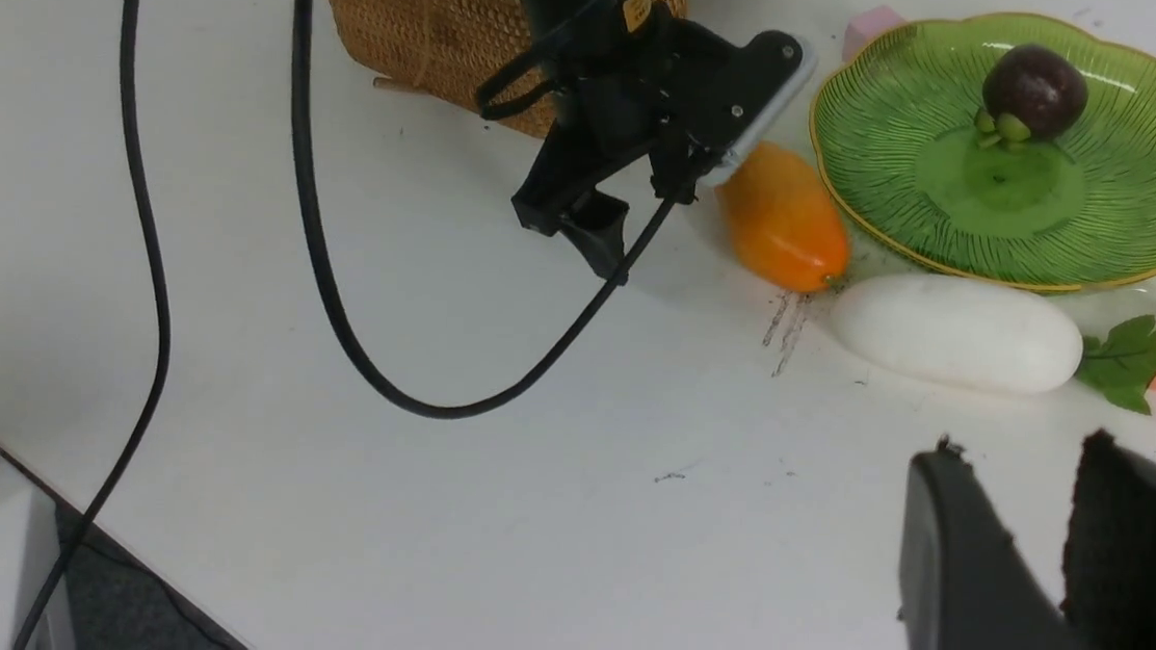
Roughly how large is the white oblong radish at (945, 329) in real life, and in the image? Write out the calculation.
Actual size: about 12.9 cm
Edges: (834, 308), (1081, 355)
Size in the image = sqrt((1081 - 834)^2 + (355 - 308)^2) = 251 px
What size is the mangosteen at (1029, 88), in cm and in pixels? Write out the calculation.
Actual size: about 5.9 cm
Edges: (1027, 44), (1033, 138)
Size in the image = sqrt((1033 - 1027)^2 + (138 - 44)^2) = 94 px
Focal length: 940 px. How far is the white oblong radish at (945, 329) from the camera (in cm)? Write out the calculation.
Depth = focal length * actual size / size in the image = 940 * 12.9 / 251 = 48.3 cm
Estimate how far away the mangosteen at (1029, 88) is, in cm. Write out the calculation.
Depth = focal length * actual size / size in the image = 940 * 5.9 / 94 = 59.0 cm
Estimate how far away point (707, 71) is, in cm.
42.7
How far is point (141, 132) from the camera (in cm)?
70.7
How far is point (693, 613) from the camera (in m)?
0.454
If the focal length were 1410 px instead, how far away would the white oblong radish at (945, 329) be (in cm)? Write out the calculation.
Depth = focal length * actual size / size in the image = 1410 * 12.9 / 251 = 72.5 cm
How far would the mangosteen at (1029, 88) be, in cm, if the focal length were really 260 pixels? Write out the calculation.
Depth = focal length * actual size / size in the image = 260 * 5.9 / 94 = 16.3 cm
